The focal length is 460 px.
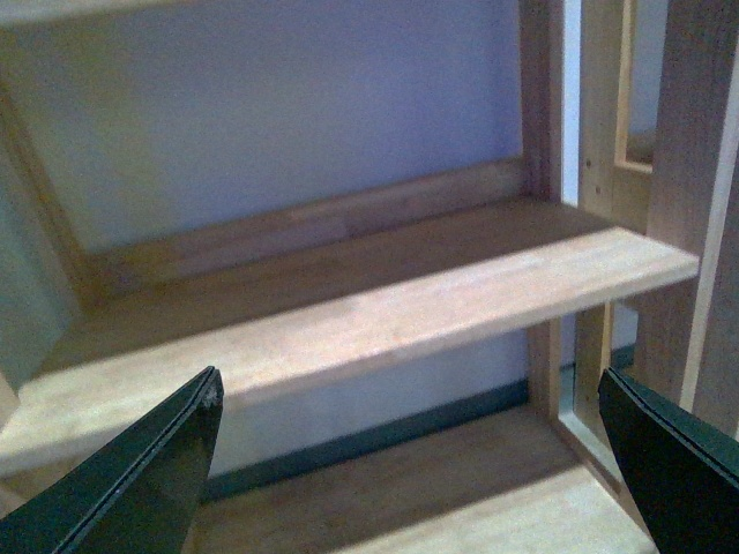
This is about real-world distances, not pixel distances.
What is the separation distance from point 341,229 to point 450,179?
0.535 ft

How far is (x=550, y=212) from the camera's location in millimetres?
574

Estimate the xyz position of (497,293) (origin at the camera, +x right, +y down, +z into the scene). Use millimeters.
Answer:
(117, 11, 421)

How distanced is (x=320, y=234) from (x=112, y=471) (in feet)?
1.792

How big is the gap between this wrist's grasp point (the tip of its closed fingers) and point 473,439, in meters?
0.742

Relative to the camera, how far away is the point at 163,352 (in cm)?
42.8

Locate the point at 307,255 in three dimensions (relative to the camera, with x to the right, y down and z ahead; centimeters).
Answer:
(-7.9, -3.3, 58.6)

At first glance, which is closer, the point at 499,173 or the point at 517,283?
the point at 517,283

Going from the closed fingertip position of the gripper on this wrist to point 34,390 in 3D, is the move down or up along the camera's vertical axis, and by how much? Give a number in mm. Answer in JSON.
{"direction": "down", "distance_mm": 75}

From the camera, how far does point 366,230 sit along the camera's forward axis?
619 mm

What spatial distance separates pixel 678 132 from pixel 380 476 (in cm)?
61.7

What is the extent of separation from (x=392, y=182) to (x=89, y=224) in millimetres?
388

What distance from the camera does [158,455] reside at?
2.94 inches

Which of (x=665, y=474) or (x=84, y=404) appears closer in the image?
(x=665, y=474)

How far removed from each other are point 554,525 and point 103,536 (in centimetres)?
69.9

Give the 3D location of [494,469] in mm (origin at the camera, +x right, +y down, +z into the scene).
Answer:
(197, 296, 721)

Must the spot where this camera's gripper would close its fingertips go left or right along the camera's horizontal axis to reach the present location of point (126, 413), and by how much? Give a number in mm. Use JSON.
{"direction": "left", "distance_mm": 195}

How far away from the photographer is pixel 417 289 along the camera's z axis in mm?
456

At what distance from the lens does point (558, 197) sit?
1.991 ft

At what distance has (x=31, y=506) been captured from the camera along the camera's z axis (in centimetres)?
6.3

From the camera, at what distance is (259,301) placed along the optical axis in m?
0.493

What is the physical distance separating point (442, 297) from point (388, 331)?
7.1cm

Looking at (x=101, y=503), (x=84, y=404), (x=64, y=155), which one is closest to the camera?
(x=101, y=503)

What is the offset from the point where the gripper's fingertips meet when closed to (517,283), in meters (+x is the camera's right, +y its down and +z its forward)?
(0.131, -0.021, 0.330)

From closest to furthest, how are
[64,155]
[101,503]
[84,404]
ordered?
[101,503]
[84,404]
[64,155]

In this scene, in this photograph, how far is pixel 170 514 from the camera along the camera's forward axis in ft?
0.262

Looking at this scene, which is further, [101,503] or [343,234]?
[343,234]
